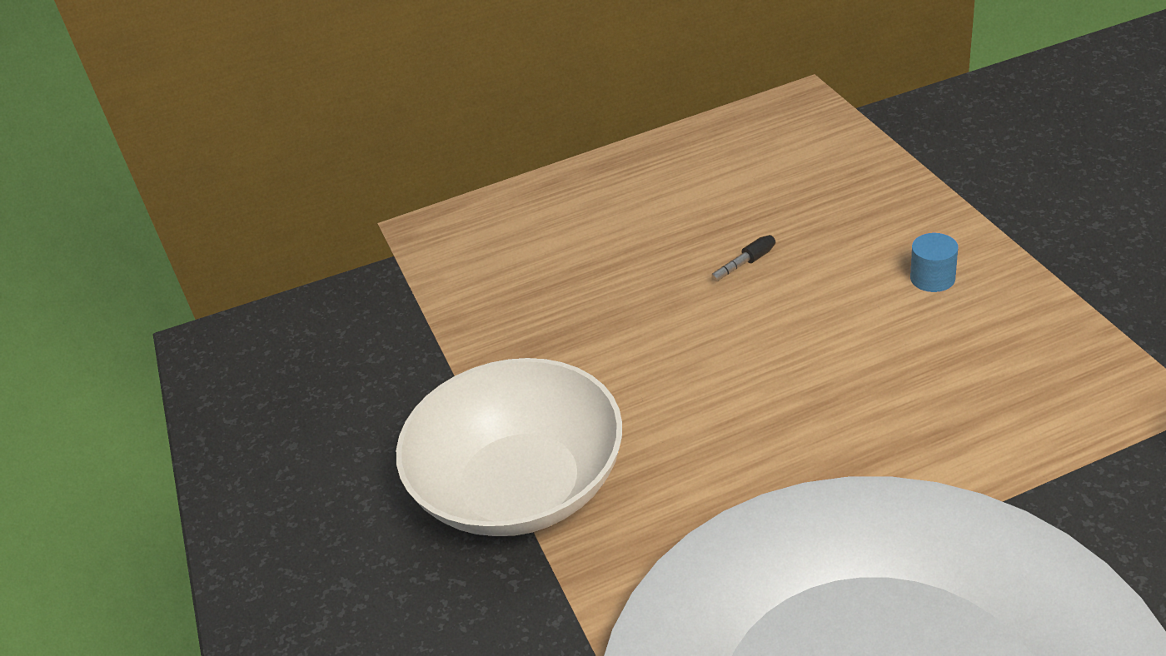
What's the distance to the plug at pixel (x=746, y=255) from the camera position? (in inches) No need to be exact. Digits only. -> 32
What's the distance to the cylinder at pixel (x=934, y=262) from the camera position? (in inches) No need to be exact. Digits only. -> 30
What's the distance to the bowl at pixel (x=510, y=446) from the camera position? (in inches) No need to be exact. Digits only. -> 28
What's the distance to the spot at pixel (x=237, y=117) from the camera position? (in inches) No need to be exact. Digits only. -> 43
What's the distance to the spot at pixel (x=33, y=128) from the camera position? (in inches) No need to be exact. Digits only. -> 96
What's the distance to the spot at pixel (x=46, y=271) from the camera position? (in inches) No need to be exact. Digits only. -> 81
